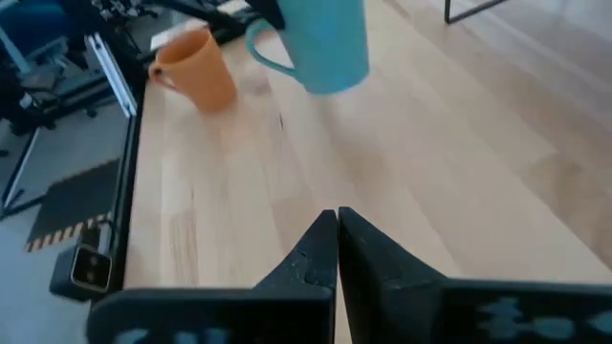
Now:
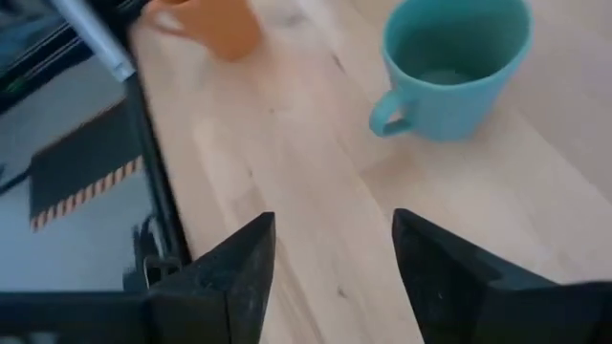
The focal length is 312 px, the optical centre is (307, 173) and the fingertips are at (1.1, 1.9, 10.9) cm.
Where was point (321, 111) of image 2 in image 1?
[258, 156]
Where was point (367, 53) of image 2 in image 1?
[304, 119]
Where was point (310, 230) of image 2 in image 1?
[221, 246]
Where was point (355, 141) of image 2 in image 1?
[276, 181]
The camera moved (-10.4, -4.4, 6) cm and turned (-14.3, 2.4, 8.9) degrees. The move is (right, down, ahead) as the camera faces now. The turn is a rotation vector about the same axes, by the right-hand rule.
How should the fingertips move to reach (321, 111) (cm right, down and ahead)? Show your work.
Same point in image 1: (258, 156)
Lens distortion: small
Without the rotation = (258, 156) rotated by (14.3, -2.4, -8.9) degrees = (234, 84)
Disparity in x = 234 - 321 = -87 px
Pixels from centre = 234 - 307 = -73 px
Depth = (focal length * move right - pixels from centre * move ahead) / disparity = (312 * (-10.4) - (-73) * 6) / (-87) = (-3244.8 - (-438)) / (-87) = -2806.8 / (-87) = 32.3 cm
Right of the camera = (x - centre x) * depth / focal length = (321 - 307) * 32.3 / 312 = 1.4 cm
Down from the camera = (y - centre y) * depth / focal length = (111 - 173) * 32.3 / 312 = -6.4 cm
From the fingertips = (right, down, depth) - fingertips = (1.4, -6.4, 32.3) - (1.1, 1.9, 10.9) = (0.3, -8.3, 21.4) cm
Is that point where the fingertips would close? no
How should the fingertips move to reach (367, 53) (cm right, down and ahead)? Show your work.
Same point in image 1: (304, 119)
Lens distortion: small
Without the rotation = (304, 119) rotated by (14.3, -2.4, -8.9) degrees = (275, 36)
Disparity in x = 275 - 367 = -92 px
Pixels from centre = 275 - 307 = -32 px
Depth = (focal length * move right - pixels from centre * move ahead) / disparity = (312 * (-10.4) - (-32) * 6) / (-92) = (-3244.8 - (-192)) / (-92) = -3052.8 / (-92) = 33.2 cm
Right of the camera = (x - centre x) * depth / focal length = (367 - 307) * 33.2 / 312 = 6.4 cm
Down from the camera = (y - centre y) * depth / focal length = (53 - 173) * 33.2 / 312 = -12.8 cm
From the fingertips = (right, down, depth) - fingertips = (6.4, -12.8, 33.2) - (1.1, 1.9, 10.9) = (5.3, -14.7, 22.3) cm
Is that point where the fingertips would close? no
